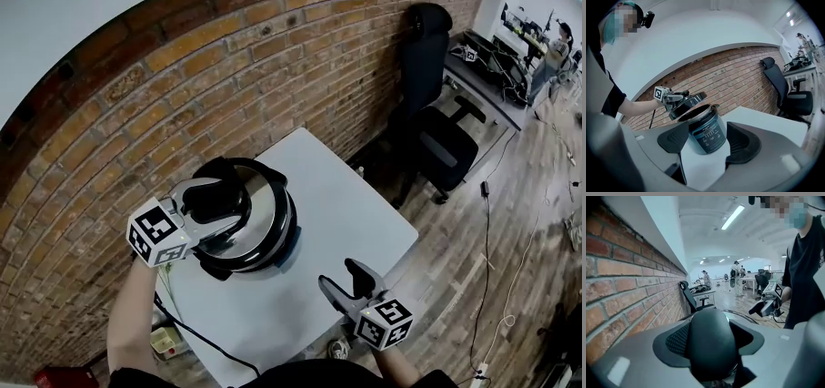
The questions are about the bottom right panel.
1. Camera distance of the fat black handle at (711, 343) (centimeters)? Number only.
7.1
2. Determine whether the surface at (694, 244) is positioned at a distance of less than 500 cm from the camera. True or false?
True.
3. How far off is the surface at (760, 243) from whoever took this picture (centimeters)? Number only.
271.9
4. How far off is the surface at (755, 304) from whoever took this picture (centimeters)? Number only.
28.1
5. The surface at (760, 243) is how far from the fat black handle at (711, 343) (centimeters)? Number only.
555.9
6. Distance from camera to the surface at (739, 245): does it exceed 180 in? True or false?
False.
